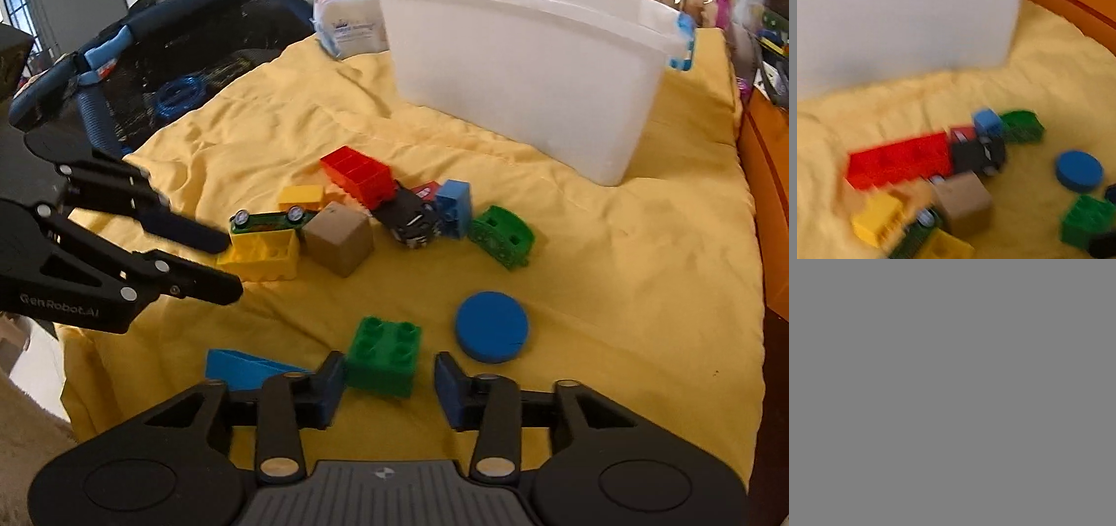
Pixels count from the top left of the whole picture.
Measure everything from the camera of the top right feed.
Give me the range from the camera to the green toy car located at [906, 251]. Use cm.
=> The camera is 17.5 cm from the green toy car located at [906, 251].
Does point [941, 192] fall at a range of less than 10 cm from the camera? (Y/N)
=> N.
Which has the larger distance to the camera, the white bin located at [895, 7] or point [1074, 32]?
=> That would be point [1074, 32].
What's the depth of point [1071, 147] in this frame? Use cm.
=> The camera is 28.1 cm from point [1071, 147].
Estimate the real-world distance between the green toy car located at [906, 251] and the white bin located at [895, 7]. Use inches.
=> About 8.3 in apart.
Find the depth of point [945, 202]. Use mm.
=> It's roughly 202 mm from the lens.
